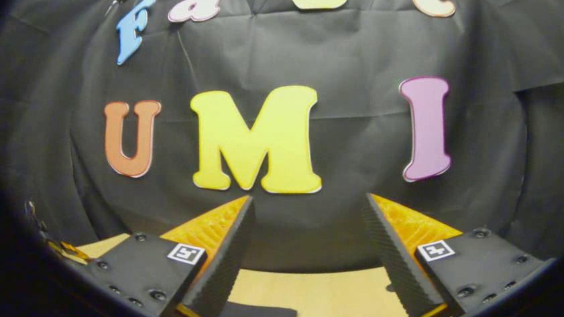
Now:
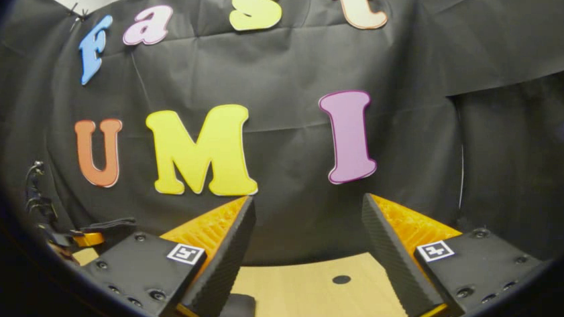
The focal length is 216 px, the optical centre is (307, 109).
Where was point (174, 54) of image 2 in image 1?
[228, 31]
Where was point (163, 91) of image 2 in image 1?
[215, 70]
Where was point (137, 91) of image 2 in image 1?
[182, 70]
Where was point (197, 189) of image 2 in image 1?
[246, 185]
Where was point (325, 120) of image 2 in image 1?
[404, 108]
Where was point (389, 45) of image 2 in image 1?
[461, 34]
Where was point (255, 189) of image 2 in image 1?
[318, 187]
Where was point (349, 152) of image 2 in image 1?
[427, 145]
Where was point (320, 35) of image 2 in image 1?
[390, 20]
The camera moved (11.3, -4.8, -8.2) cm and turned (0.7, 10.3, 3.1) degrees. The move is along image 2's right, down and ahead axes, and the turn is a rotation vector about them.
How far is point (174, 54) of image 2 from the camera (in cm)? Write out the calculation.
Match in image 1: (228, 31)
Lens distortion: too large to triangulate
Estimated depth ≈ 79.5 cm
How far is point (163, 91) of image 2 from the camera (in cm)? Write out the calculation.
Match in image 1: (215, 70)
Lens distortion: too large to triangulate
Estimated depth ≈ 73.3 cm
